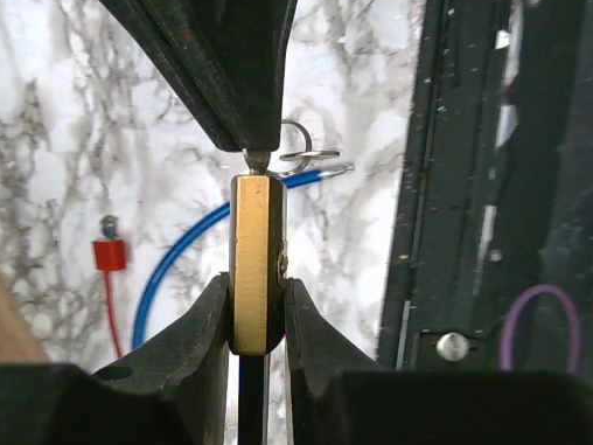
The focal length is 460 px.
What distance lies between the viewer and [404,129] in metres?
0.45

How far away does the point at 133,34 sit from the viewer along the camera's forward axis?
112mm

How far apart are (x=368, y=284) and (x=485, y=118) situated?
196 mm

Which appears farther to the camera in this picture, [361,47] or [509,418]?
[361,47]

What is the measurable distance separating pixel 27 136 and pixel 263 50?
433mm

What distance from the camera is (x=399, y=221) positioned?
46.4 cm

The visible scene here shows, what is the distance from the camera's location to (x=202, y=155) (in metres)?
0.46

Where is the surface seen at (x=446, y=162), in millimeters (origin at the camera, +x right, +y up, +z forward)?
(146, 58, 453)

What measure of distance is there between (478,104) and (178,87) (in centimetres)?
39.1

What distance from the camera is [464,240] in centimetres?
45.9

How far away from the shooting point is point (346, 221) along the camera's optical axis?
18.13 inches

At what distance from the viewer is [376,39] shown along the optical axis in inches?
17.30

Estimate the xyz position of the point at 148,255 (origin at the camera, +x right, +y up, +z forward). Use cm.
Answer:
(-15.4, -3.4, 47.0)

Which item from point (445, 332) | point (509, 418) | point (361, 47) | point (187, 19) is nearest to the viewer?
point (509, 418)

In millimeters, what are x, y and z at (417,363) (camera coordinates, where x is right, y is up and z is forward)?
(124, -146, 472)

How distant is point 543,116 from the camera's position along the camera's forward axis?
44.2 centimetres

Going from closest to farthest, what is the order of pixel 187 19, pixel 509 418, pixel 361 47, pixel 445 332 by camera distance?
pixel 509 418 < pixel 187 19 < pixel 361 47 < pixel 445 332

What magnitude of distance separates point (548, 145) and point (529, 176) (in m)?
0.03

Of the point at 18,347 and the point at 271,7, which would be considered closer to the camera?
the point at 271,7

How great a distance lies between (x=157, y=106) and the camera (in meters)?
0.45

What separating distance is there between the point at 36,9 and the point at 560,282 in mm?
587

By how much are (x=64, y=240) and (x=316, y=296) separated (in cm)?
27.1

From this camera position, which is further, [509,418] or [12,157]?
[12,157]
